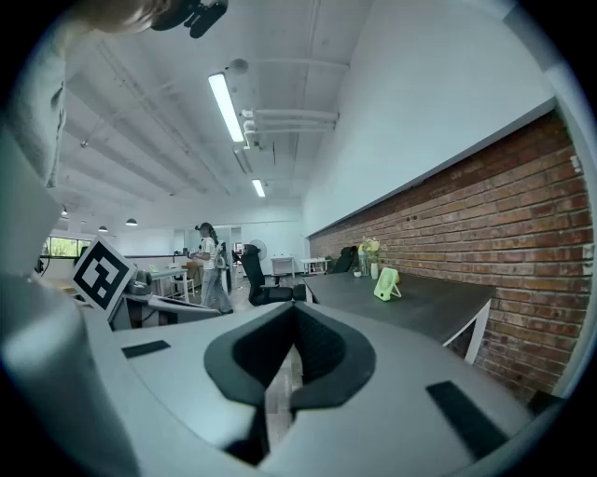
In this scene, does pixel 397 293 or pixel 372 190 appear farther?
pixel 372 190

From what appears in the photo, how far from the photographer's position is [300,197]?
18.400 ft

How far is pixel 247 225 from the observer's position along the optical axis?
5269 mm

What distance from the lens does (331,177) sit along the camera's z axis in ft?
7.330

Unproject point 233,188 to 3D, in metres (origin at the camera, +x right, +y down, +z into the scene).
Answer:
(-2.409, -1.738, 4.968)

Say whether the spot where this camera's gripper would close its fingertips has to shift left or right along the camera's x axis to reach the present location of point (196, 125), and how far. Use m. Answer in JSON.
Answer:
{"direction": "left", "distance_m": 1.915}

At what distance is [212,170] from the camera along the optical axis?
3571 millimetres

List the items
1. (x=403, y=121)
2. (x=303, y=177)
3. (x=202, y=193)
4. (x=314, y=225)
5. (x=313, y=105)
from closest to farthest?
(x=403, y=121) → (x=313, y=105) → (x=314, y=225) → (x=303, y=177) → (x=202, y=193)

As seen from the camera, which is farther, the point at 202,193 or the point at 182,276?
the point at 202,193

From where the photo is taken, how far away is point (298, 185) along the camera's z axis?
466.1 centimetres

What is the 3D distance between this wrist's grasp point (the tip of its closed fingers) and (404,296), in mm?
791

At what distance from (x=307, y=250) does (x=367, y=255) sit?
4255 mm

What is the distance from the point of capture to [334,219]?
7.487 feet

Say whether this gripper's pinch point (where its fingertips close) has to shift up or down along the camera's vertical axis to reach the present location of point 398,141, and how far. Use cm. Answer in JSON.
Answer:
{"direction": "up", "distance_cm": 73.0}

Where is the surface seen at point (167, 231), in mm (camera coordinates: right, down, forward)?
(-4862, -103, 4198)

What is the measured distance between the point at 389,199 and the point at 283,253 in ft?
14.739

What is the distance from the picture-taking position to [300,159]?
10.597 ft

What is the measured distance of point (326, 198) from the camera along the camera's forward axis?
256.1cm

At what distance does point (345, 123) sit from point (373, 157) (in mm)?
813

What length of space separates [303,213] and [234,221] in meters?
2.702

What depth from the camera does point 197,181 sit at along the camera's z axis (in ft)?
13.276

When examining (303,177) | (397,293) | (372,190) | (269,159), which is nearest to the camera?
(397,293)

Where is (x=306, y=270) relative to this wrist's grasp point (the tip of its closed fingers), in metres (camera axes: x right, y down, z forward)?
(0.257, 0.927, 3.606)

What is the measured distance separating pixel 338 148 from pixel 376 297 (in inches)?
78.07

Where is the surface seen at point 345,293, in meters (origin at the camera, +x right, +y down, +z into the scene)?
(0.295, 0.363, 0.795)

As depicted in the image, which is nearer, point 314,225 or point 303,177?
point 314,225

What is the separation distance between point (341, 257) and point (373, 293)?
51.74 inches
